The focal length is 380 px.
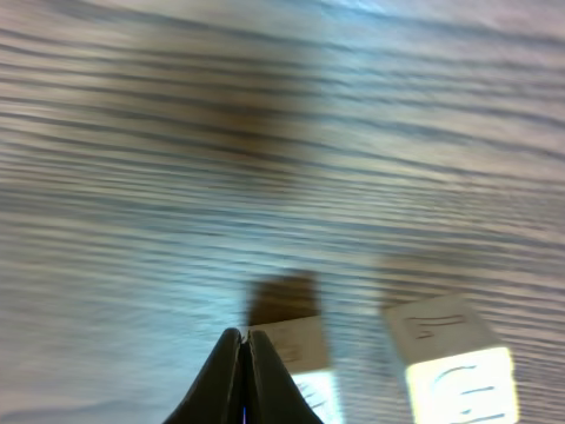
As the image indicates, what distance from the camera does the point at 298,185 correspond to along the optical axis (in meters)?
0.130

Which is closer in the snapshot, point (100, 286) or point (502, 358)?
point (502, 358)

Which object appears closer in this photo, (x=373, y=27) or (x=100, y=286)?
(x=373, y=27)

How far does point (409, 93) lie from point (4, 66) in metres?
0.130

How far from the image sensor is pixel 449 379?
0.119m

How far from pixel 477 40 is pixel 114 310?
15.4 cm

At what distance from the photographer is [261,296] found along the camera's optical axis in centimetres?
14.3

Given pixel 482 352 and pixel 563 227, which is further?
pixel 563 227

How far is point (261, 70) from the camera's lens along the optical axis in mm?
118

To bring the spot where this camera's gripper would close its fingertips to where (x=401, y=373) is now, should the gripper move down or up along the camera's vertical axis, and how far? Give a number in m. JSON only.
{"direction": "down", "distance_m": 0.018}

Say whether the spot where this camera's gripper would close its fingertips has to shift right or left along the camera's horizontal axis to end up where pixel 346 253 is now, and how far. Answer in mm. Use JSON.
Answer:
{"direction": "right", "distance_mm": 33}

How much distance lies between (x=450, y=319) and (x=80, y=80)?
5.66 inches

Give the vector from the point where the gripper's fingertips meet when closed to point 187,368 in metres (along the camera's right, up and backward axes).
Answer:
(-0.028, -0.029, -0.057)

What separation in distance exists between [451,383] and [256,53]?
0.116m

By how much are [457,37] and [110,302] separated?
14.8cm

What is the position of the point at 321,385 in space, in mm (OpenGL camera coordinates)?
(12, -55, -122)

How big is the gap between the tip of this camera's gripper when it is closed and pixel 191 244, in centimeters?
5.2

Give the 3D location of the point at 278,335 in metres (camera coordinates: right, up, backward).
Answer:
(-0.002, -0.044, -0.138)

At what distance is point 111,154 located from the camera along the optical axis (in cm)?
12.4

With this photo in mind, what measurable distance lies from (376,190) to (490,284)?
0.183ft

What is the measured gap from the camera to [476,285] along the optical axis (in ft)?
0.474

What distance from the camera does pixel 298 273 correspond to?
5.52 inches

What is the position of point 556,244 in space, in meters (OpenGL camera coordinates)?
(0.093, -0.011, -0.141)

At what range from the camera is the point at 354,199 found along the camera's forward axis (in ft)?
0.434

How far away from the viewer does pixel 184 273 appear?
0.139 m
